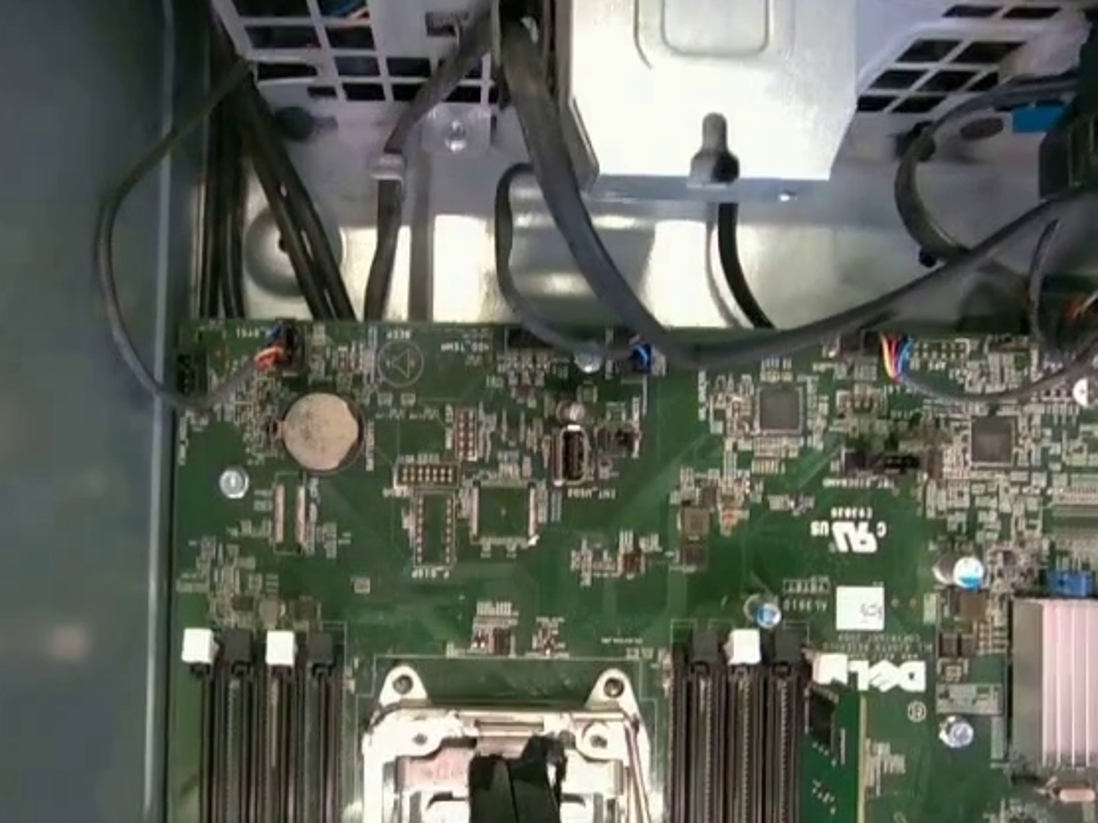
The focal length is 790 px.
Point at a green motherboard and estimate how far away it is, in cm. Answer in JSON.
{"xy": [489, 511], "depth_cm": 21.1}
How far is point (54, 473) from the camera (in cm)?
15.4
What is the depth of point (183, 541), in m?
0.210
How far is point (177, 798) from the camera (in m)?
0.206
